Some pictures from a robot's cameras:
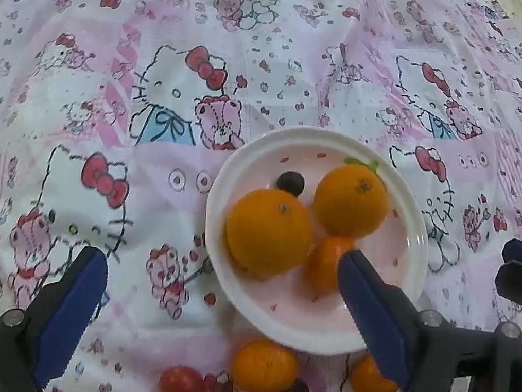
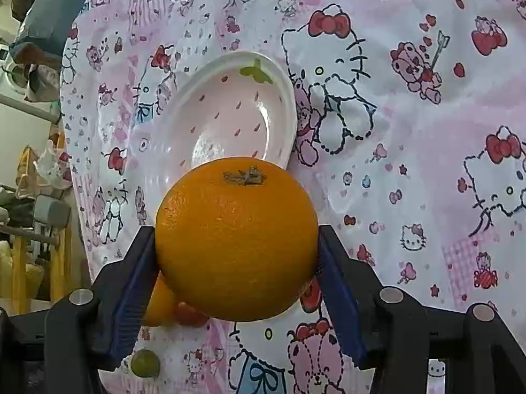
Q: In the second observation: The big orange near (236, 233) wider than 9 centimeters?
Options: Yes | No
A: No
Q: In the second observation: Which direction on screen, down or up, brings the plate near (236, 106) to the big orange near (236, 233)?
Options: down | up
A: down
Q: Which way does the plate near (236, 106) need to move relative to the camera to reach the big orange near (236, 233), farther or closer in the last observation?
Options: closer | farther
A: closer
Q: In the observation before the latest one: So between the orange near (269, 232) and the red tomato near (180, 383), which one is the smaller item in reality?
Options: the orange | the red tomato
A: the red tomato
